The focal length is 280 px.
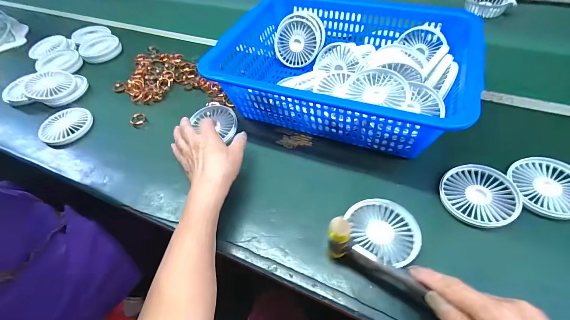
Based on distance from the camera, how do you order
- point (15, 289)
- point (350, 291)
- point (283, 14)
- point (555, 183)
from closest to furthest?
point (350, 291), point (555, 183), point (15, 289), point (283, 14)

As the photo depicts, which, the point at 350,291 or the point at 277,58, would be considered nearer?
the point at 350,291

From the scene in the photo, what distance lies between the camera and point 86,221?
51.0 cm

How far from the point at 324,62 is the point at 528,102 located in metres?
0.35

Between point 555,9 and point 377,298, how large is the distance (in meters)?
0.77

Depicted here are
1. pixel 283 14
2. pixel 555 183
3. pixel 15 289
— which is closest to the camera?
pixel 555 183

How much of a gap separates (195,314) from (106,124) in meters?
0.40

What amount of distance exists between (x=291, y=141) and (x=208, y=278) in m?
0.24

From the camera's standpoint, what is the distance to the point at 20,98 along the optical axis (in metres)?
0.56

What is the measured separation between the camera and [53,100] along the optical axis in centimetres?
56.1

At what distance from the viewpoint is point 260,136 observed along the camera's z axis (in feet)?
1.57

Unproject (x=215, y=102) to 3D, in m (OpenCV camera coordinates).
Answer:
(-0.127, -0.106, 0.523)

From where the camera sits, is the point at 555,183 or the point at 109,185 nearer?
the point at 555,183

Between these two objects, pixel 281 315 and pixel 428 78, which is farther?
pixel 281 315

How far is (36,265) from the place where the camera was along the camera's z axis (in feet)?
1.42

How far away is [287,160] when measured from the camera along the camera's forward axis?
0.44m

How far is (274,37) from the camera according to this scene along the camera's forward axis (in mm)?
566

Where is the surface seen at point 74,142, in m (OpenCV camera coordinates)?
(-0.377, -0.032, 0.510)

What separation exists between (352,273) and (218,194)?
0.18 metres

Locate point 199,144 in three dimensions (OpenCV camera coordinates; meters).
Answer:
(-0.113, -0.021, 0.379)

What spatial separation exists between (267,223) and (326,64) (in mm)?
299

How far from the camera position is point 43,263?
44.0 centimetres

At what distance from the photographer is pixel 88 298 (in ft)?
1.61
